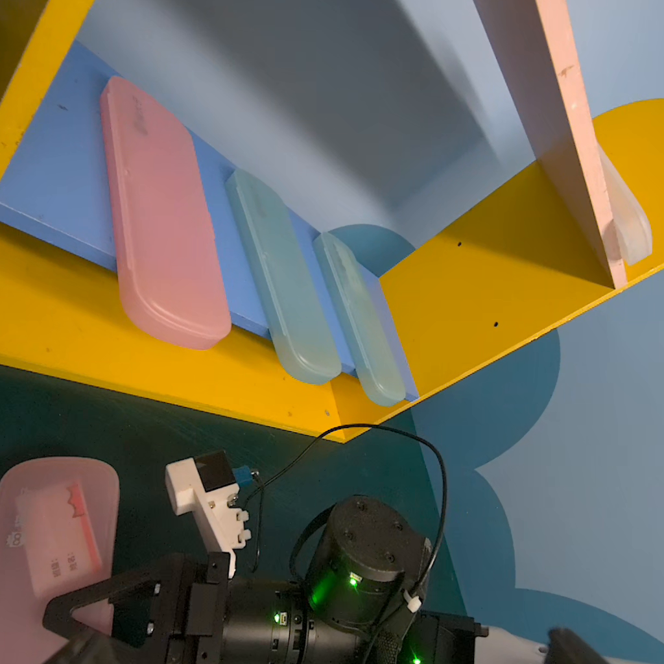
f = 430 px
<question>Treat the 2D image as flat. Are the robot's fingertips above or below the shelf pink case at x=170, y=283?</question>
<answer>below</answer>
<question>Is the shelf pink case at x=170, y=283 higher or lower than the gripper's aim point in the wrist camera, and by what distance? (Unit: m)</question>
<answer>up by 0.020 meters</answer>
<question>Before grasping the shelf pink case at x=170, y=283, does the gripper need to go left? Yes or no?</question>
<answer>yes</answer>
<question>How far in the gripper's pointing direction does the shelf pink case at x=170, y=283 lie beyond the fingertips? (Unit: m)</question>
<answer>about 0.214 meters</answer>
